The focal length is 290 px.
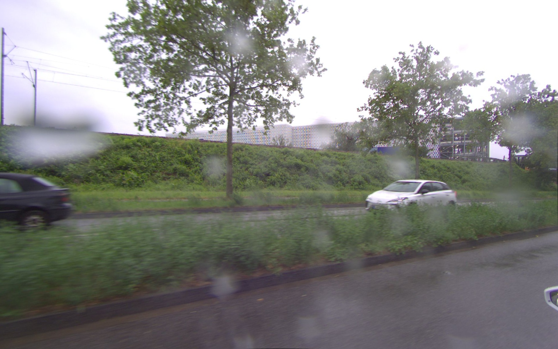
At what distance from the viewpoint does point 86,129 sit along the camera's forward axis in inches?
1128

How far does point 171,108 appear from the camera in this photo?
1428 centimetres

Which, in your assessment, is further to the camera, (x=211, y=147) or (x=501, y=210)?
(x=211, y=147)

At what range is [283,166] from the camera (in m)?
32.7

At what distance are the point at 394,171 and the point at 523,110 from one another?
17.3 metres

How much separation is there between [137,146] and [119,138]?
6.99 ft

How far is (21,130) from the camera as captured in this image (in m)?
24.5

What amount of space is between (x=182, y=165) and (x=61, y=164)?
9.10 metres

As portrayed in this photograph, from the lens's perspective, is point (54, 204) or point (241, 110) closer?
point (54, 204)

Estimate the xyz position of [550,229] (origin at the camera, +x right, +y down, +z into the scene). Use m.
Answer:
(8.36, 1.56, 8.87)

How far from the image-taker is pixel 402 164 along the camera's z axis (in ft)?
146

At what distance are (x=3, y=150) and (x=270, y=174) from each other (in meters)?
21.6

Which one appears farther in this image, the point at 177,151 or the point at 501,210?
the point at 177,151

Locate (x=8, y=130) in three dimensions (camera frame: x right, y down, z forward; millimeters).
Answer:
(-23155, -3801, 24319)

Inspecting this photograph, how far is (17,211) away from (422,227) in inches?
369

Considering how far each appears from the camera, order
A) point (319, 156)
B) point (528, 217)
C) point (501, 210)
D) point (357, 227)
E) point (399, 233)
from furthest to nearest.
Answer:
point (319, 156) → point (528, 217) → point (501, 210) → point (399, 233) → point (357, 227)

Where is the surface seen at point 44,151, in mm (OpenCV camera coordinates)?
(-18237, -1822, 22067)

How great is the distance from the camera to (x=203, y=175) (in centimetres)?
2459

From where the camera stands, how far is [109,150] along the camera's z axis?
85.2 ft

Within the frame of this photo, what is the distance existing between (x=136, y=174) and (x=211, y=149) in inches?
327

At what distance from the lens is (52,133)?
25428mm

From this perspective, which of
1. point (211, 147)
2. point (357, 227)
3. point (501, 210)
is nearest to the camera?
point (357, 227)

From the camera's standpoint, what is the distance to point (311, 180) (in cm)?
3107
